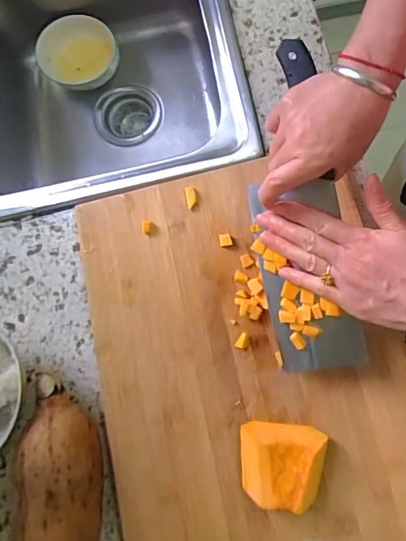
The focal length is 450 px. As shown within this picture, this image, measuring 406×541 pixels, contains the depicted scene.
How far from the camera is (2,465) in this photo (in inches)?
20.86

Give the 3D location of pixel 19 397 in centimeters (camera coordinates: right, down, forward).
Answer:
(-16.0, 10.7, 49.6)

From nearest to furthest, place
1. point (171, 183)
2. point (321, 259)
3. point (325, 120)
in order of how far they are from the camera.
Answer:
point (325, 120)
point (321, 259)
point (171, 183)

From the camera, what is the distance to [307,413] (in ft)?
1.495

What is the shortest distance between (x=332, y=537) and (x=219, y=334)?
0.203 meters

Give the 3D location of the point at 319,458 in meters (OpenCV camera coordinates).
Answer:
(0.109, 0.161, 0.428)

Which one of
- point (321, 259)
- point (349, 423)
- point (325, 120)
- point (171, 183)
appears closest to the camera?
point (325, 120)

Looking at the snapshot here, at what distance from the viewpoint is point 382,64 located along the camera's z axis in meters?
0.311

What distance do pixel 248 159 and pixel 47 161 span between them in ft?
1.185

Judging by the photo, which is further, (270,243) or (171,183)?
(171,183)

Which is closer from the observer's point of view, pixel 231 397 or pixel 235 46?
pixel 231 397

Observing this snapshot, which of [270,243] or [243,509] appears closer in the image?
[270,243]

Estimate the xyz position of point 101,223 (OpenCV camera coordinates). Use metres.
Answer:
(-0.101, -0.057, 0.513)

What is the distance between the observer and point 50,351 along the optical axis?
533mm

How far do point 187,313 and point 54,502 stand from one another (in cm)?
18.0

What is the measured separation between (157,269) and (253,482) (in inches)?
8.51

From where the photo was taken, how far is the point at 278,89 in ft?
1.685

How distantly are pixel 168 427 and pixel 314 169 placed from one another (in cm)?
28.1

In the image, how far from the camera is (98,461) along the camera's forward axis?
0.480 meters

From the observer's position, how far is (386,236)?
0.357 m

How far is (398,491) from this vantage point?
0.435 metres

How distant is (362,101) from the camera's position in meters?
0.326

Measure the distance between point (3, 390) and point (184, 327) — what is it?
0.168 metres
